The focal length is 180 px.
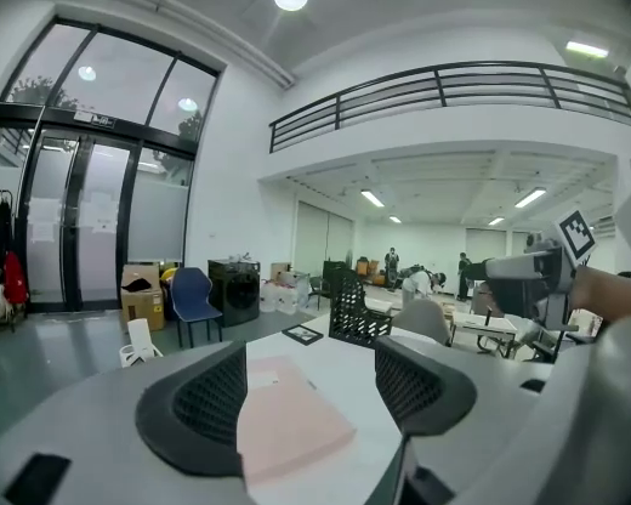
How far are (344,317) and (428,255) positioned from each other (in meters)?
6.08

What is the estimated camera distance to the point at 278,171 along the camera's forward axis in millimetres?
3009

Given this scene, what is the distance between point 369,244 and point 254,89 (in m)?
5.53

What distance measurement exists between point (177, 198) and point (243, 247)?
1.42m

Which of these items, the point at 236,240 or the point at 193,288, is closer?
the point at 193,288

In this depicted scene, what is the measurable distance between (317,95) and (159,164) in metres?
3.05

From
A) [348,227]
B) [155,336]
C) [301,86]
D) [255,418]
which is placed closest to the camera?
[255,418]

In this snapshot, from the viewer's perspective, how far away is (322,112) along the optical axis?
8.845 feet

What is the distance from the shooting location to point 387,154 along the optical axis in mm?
2102

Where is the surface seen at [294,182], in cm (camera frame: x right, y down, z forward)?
(-49.8, -164.9, 413.4)

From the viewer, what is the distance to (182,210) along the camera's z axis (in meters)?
2.57

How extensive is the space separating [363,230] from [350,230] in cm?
47.7

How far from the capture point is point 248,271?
94.77 inches

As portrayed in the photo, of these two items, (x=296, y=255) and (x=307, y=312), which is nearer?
(x=307, y=312)

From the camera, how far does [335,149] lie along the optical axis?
7.725 feet

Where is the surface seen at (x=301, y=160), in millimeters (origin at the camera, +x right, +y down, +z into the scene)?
(-217, -1452, 2708)

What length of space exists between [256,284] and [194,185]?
72.90 inches

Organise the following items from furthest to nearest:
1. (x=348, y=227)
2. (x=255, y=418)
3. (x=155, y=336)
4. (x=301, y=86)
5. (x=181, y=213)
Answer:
(x=348, y=227)
(x=301, y=86)
(x=181, y=213)
(x=155, y=336)
(x=255, y=418)

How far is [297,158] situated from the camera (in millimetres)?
2749

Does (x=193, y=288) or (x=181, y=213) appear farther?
(x=181, y=213)

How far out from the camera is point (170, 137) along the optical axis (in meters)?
2.14

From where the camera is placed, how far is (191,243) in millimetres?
2509

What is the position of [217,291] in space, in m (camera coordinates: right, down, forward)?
(-1.273, 0.519, 2.195)
